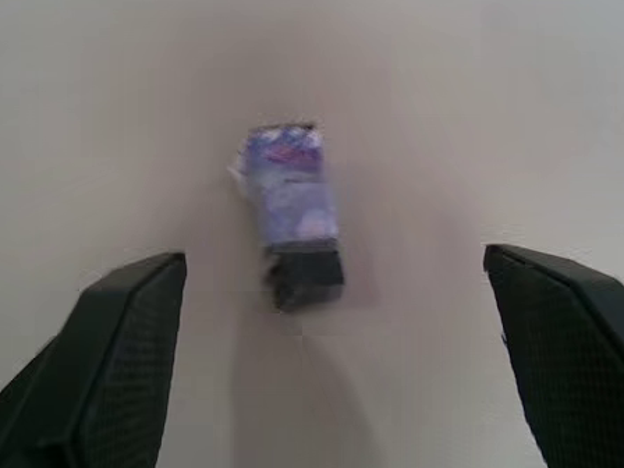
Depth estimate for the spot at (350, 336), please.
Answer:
approx. 121 millimeters
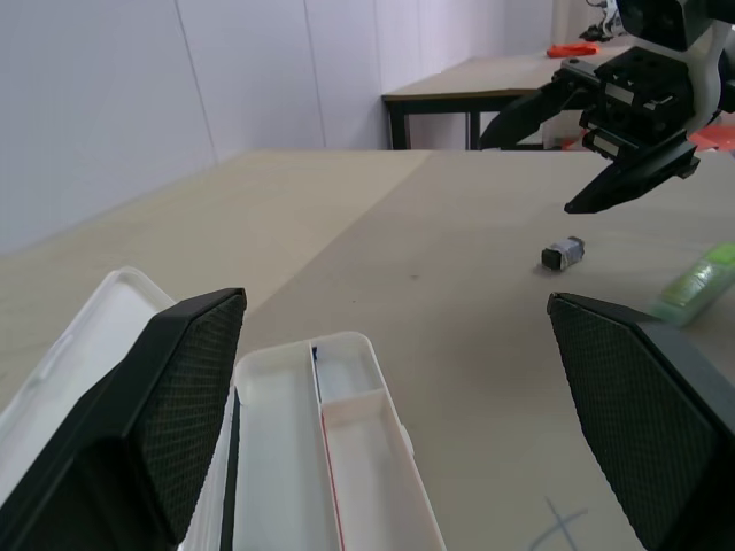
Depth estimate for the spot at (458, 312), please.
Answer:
approx. 346 millimeters
